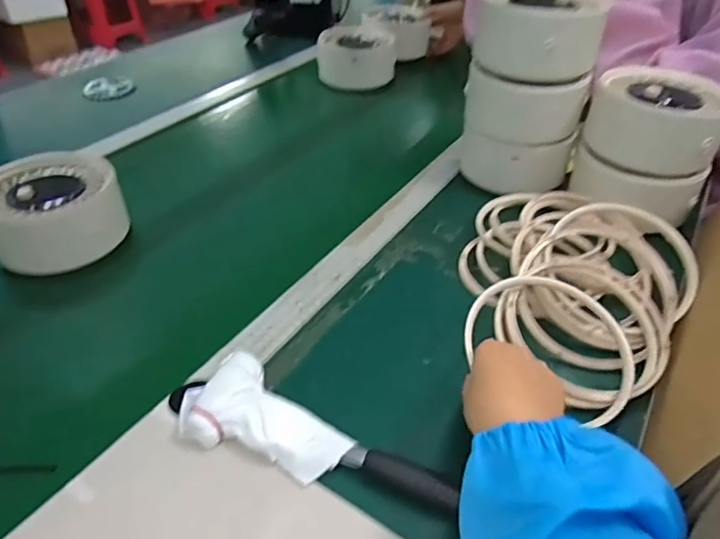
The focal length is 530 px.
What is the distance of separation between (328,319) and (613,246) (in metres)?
0.32

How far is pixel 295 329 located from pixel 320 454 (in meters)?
0.15

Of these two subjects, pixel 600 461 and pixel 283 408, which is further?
pixel 283 408

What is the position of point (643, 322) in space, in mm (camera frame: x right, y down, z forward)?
(255, 47, 476)

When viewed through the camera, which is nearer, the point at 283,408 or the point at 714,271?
the point at 283,408

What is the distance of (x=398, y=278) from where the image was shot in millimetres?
563

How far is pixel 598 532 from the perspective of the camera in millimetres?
270

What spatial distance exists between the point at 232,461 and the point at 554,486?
0.23 meters

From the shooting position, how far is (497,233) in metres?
0.59

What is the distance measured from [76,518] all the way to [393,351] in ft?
0.89

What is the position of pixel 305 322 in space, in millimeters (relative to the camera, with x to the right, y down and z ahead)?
(-53, 51, 511)

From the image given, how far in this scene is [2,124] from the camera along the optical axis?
96.6 centimetres

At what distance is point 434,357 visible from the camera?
0.47 m

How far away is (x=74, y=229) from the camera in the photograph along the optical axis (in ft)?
1.87

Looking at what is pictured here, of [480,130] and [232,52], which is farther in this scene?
[232,52]

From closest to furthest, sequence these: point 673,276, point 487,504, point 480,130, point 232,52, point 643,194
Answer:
1. point 487,504
2. point 673,276
3. point 643,194
4. point 480,130
5. point 232,52

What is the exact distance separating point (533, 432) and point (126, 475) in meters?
0.29

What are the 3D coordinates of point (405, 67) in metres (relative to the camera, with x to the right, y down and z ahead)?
(0.088, -0.391, 1.025)

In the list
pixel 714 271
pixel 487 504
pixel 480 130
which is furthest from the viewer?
pixel 480 130

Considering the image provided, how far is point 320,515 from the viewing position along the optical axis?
36.5 centimetres

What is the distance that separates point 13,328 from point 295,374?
14.13 inches

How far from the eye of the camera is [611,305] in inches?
20.75

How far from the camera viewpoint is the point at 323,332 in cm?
50.2
